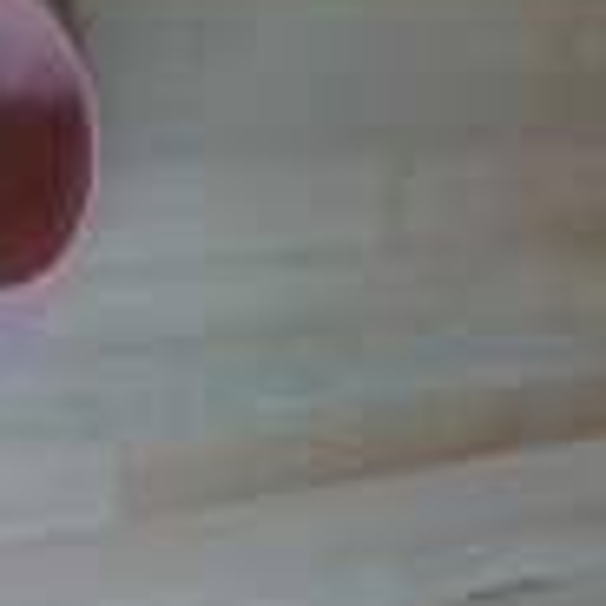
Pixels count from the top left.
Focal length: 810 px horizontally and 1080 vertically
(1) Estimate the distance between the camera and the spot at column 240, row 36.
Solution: Approximately 416 mm
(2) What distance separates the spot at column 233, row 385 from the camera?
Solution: Approximately 461 mm
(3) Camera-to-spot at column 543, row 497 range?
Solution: Approximately 549 mm
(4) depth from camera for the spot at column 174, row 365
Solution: Approximately 448 mm
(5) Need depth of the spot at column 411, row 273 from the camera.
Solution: Approximately 479 mm
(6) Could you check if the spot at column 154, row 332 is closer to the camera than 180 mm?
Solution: No
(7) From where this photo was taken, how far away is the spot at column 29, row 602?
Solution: Approximately 455 mm
